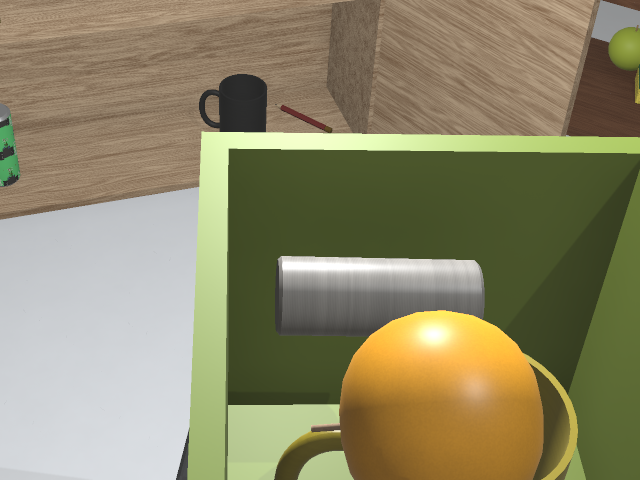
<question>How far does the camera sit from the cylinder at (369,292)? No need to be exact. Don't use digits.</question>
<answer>eighteen inches</answer>
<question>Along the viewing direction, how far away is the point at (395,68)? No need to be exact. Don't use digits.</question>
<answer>seventy inches</answer>
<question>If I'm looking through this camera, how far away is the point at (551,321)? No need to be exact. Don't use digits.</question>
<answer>twenty-one inches</answer>
